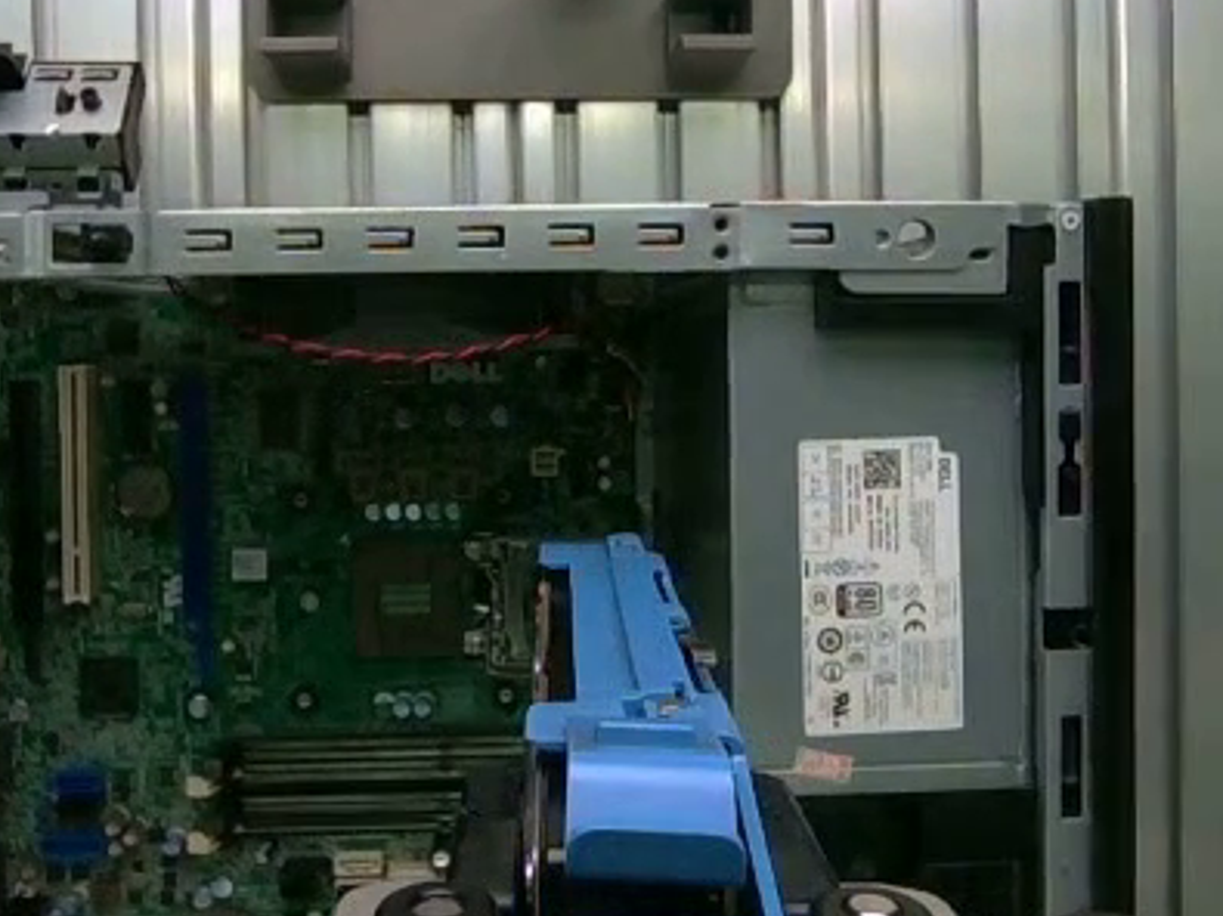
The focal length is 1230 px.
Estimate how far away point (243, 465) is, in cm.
45.1
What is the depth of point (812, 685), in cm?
32.0
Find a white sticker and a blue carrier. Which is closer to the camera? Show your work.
White sticker: pixel (880, 583), depth ≈ 32.0 cm
Blue carrier: pixel (633, 781), depth ≈ 12.2 cm
Depths: 12.2 < 32.0
Closer: blue carrier
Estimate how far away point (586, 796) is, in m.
0.120
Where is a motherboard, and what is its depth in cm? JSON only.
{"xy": [342, 583], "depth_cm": 45.3}
